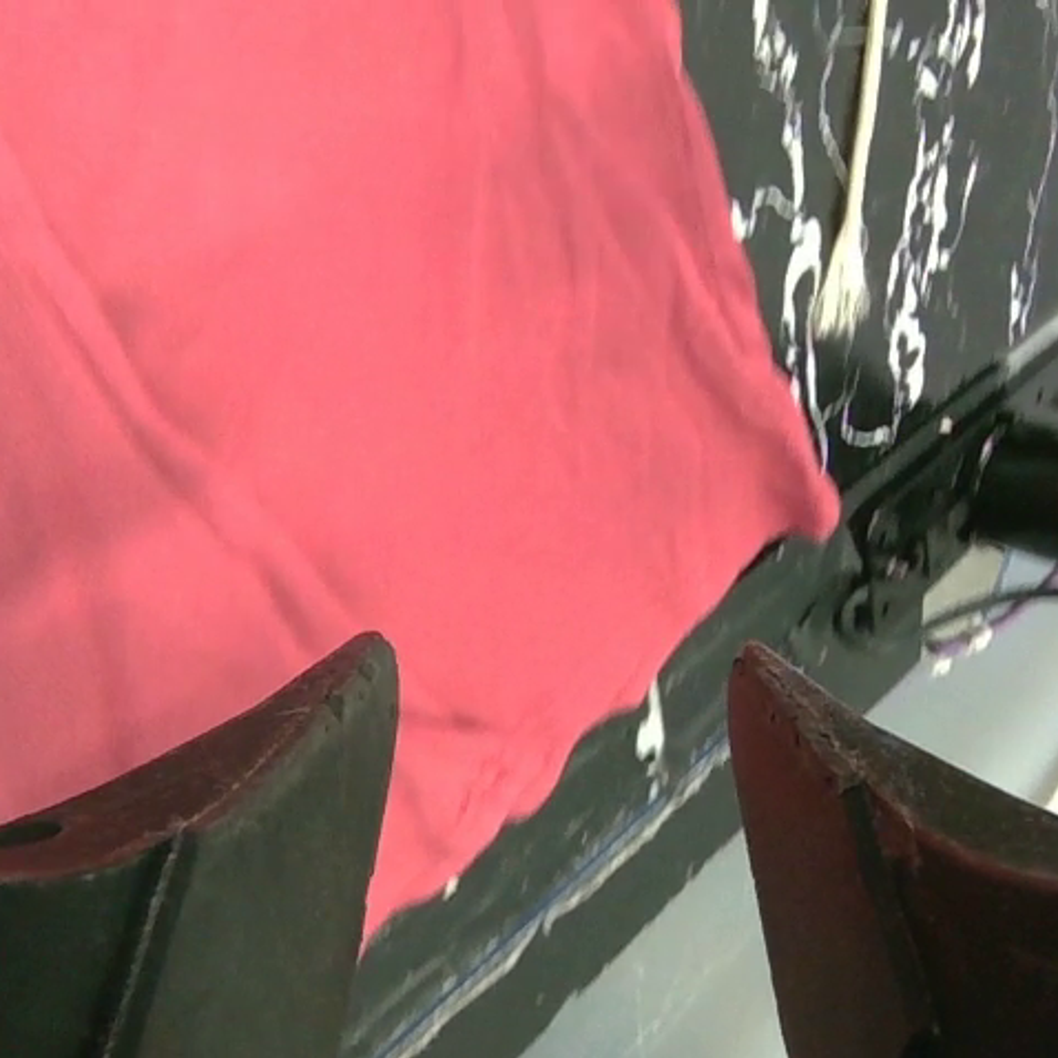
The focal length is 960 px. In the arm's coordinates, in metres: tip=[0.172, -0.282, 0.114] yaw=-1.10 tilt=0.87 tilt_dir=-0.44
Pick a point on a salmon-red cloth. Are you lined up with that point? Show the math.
Salmon-red cloth: pixel (209, 341)
Where the gripper would land if it went straight down: (272, 501)
Offset right in the image ≈ -0.009 m
Offset up in the image ≈ 0.036 m
Image right, in the arm's axes = (cos(yaw), sin(yaw)) = (cos(-1.10), sin(-1.10)) = (0.454, -0.891)
Image up, in the arm's axes = (-sin(yaw), cos(yaw)) = (0.891, 0.454)
Move = offset right × image right + offset up × image up = -0.009 × (0.454, -0.891) + 0.036 × (0.891, 0.454) = (0.028, 0.024) m
Goal = tip + move = (0.172, -0.282) + (0.028, 0.024) = (0.200, -0.258) m
Distance to move = √(0.028² + 0.024²) = 0.037 m
Lined up (within 0.02 m)? 0.037 ≥ 0.02, so no
